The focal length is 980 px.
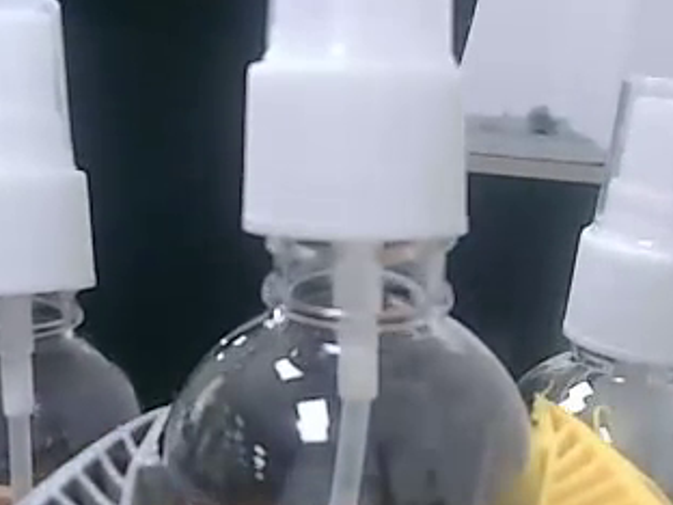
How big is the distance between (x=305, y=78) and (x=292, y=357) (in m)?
0.03

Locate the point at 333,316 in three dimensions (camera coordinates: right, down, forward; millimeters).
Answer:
(0, 7, 108)

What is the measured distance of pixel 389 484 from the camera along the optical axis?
0.345 ft

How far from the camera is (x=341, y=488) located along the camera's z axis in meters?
0.10

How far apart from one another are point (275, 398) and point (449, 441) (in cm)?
2.0

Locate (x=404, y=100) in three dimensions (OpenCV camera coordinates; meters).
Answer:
(0.007, -0.016, 0.105)

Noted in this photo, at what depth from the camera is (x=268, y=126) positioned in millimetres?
107

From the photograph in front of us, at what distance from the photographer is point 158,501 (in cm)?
11.5

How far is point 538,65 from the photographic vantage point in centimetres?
168.7

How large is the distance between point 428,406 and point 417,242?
0.70 inches

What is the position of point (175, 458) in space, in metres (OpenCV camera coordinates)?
(-0.019, 0.024, 0.113)

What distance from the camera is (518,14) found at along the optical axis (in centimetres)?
168.5

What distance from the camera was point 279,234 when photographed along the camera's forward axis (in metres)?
0.11

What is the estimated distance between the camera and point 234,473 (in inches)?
4.24

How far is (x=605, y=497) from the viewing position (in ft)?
0.34
